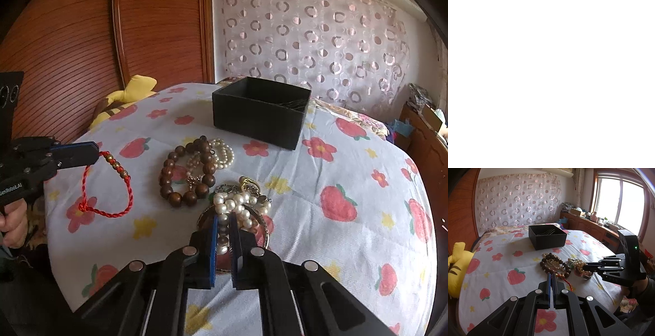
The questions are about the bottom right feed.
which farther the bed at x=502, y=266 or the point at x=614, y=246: the point at x=614, y=246
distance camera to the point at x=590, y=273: 21 cm
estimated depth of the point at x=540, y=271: 21 cm
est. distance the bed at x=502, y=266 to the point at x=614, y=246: 148 cm
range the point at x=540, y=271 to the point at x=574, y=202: 247 cm
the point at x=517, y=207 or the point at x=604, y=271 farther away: the point at x=517, y=207
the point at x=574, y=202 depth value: 191 cm
